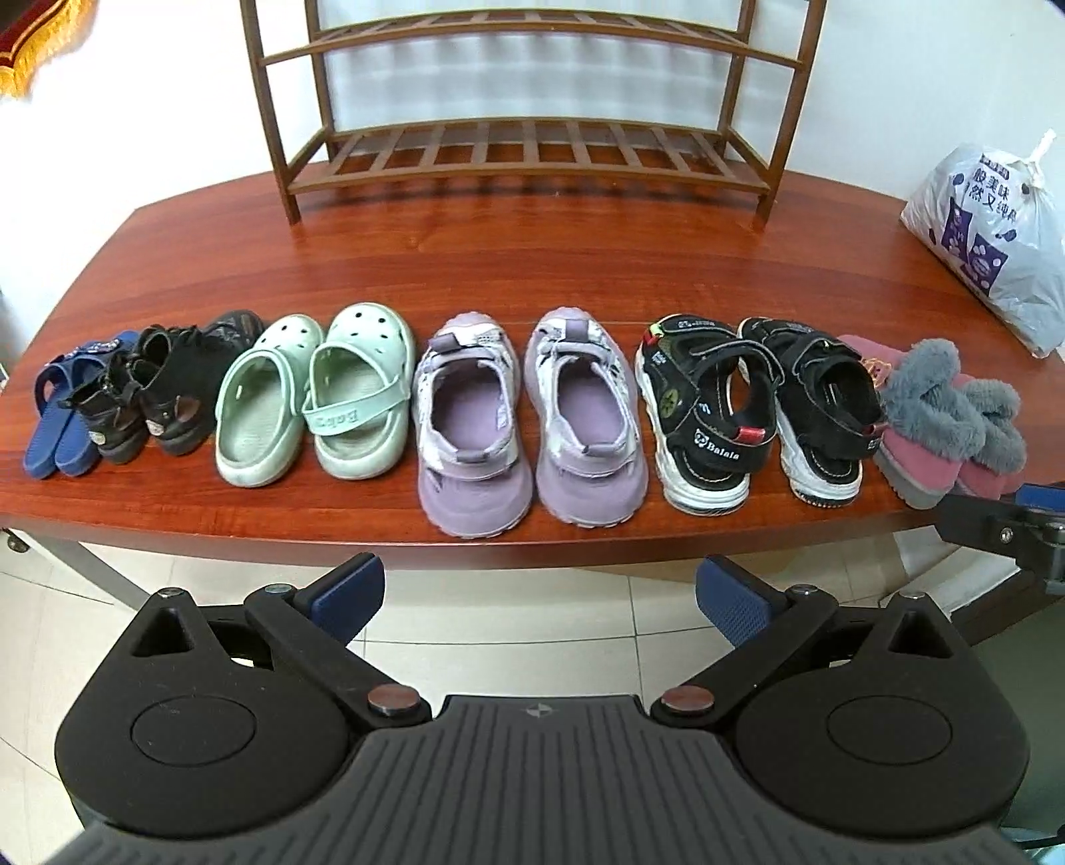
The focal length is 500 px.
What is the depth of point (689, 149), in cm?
73.6
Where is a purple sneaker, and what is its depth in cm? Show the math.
Position in the image: (578, 376)
Edges: (540, 421), (635, 411)
Apparent span = √((635 − 540)² + (421 − 411)²) = 96 px
Real span ≈ 6.4 cm
Depth = focal length × real span / apparent span = 500 × 6.4 / 96 = 33.3 cm
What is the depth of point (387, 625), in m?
1.04
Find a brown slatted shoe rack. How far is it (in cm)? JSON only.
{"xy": [482, 145], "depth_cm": 63.2}
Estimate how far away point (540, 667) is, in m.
1.00
